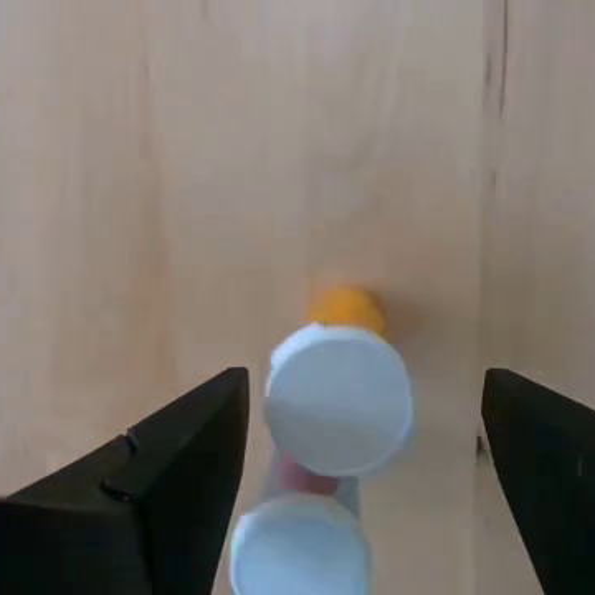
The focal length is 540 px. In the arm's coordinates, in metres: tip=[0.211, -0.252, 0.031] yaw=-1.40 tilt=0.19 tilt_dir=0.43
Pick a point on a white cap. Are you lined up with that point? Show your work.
White cap: pixel (341, 385)
Where the gripper would land: (376, 395)
Gap right in the image ~ -0.007 m
Gap up in the image ~ 0.007 m
Image right, in the arm's axes = (cos(yaw), sin(yaw)) = (cos(-1.40), sin(-1.40)) = (0.170, -0.985)
Image up, in the arm's axes = (-sin(yaw), cos(yaw)) = (0.985, 0.170)
Move = gap right * image right + gap up * image up = -0.007 * (0.170, -0.985) + 0.007 * (0.985, 0.170) = (0.006, 0.008) m
Goal = tip + move = (0.211, -0.252) + (0.006, 0.008) = (0.217, -0.244) m
Distance to move = sqrt(0.006**2 + 0.008**2) = 0.010 m
Lined up (within 0.02 m)? 0.010 < 0.02, so yes
